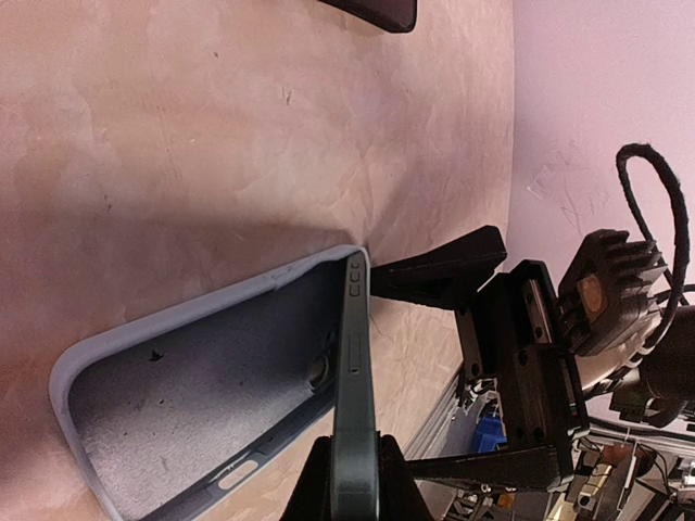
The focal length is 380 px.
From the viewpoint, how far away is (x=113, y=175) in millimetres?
86

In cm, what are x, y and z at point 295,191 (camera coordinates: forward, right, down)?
(15.1, -2.1, -2.8)

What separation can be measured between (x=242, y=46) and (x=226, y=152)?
3.8 cm

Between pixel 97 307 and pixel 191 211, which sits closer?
pixel 97 307

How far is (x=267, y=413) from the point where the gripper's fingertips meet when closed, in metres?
0.07

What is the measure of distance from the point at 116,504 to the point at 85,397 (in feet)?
0.14

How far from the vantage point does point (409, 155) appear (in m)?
0.24

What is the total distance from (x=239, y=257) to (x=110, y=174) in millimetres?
56

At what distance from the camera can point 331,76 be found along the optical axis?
15.5 centimetres

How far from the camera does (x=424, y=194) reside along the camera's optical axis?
268 millimetres

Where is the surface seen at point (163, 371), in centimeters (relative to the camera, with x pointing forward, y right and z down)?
(10.6, -5.7, 3.4)

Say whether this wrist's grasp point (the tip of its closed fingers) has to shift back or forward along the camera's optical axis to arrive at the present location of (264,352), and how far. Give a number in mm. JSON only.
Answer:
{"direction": "forward", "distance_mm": 51}

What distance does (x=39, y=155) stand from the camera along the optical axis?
6.7cm

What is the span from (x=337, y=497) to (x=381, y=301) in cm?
17.7

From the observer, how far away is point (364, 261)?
0.17 m

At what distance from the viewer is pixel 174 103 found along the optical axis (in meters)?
0.10

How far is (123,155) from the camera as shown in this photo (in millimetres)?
87

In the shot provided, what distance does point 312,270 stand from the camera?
0.532 ft

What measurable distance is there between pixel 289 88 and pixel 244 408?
0.12m

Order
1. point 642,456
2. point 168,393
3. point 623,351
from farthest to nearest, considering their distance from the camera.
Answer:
1. point 642,456
2. point 623,351
3. point 168,393

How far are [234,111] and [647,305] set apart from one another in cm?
15.5

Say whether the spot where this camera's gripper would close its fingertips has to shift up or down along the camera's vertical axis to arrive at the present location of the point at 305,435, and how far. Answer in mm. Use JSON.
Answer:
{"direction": "down", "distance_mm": 41}

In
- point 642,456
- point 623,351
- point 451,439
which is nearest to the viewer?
point 623,351

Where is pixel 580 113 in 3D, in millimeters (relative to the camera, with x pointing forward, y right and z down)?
(553, 405, -258)

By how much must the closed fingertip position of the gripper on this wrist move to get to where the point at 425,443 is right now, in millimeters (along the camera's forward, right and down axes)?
(318, 89, 164)

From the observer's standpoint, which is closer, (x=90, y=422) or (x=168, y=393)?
(x=90, y=422)

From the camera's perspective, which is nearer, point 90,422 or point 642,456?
point 90,422
